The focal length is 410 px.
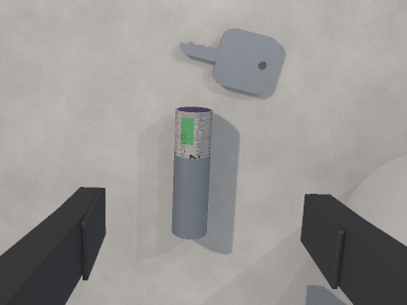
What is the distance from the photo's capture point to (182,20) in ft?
0.65

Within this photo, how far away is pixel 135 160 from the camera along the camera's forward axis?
0.21 metres

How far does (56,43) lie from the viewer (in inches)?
7.77

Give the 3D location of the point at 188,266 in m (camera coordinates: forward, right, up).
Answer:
(0.231, -0.009, -0.064)

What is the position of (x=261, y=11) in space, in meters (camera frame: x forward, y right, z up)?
(0.197, 0.027, 0.068)

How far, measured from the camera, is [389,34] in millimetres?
201

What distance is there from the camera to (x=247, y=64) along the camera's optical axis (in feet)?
0.65

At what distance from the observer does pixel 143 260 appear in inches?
9.04

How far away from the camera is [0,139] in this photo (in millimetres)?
209

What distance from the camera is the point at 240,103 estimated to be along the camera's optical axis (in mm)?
208

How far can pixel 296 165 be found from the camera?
0.22m
